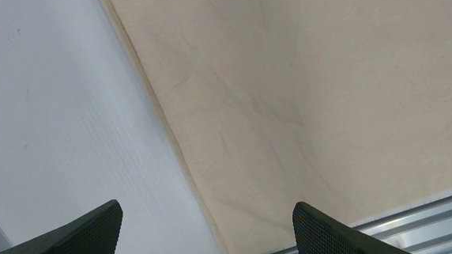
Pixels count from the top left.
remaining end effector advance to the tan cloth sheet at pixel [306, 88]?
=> Measured along the approach axis, the fingertips are short of the tan cloth sheet at pixel [306, 88] by 150 mm.
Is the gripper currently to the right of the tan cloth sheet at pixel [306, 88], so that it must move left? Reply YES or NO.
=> NO
